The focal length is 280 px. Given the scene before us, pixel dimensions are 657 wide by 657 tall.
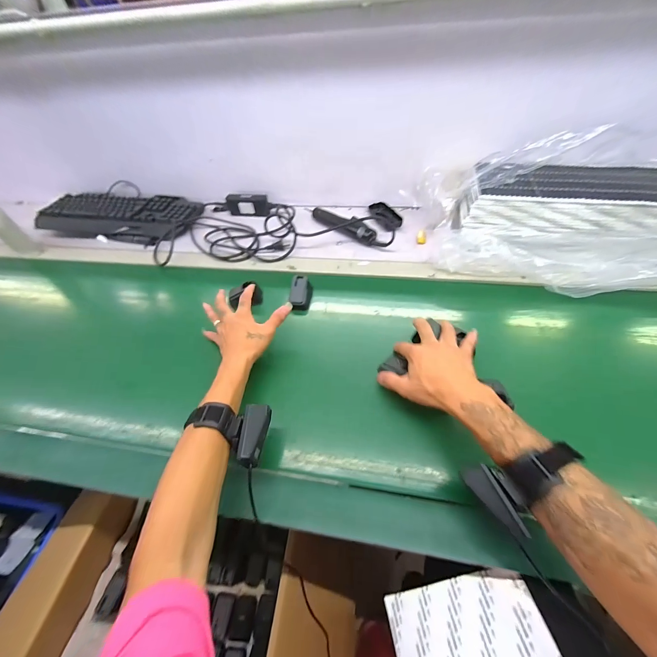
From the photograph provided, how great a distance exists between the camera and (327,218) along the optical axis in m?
0.73

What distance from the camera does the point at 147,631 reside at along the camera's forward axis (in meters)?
0.19

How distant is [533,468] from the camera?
26.4 cm

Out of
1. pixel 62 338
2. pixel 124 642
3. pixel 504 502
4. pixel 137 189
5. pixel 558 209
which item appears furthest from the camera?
pixel 62 338

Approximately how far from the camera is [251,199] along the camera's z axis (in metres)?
0.75

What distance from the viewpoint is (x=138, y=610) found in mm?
198

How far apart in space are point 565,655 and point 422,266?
0.56 metres

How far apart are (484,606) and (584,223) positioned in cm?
64.7

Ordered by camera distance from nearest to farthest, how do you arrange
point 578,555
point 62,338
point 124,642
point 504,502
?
point 124,642 → point 578,555 → point 504,502 → point 62,338

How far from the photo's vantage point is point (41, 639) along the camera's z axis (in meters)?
0.47

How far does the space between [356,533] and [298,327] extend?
0.37 metres

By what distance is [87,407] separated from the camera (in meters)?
1.45

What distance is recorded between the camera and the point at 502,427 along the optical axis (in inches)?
11.52

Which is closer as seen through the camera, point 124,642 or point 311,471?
point 124,642

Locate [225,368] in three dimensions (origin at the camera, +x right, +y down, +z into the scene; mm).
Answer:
(-148, 58, 397)

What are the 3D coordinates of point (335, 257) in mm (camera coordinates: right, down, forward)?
(16, -166, 645)

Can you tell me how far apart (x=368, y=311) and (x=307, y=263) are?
194mm

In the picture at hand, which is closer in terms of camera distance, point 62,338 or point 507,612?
point 507,612

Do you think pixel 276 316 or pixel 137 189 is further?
pixel 137 189

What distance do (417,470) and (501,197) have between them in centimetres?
53.9

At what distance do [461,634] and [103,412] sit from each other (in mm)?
1844

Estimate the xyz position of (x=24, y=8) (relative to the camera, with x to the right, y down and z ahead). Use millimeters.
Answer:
(-780, -821, 711)

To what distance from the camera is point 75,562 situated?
53.2 centimetres
